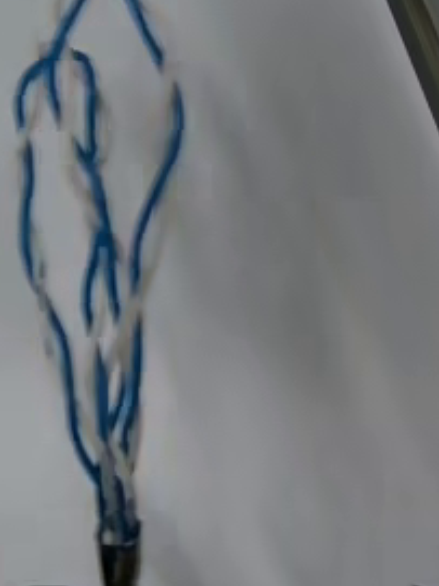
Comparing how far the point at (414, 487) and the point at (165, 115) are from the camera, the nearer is the point at (165, 115).
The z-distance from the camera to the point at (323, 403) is fourteen centimetres.
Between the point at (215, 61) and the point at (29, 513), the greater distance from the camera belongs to the point at (29, 513).
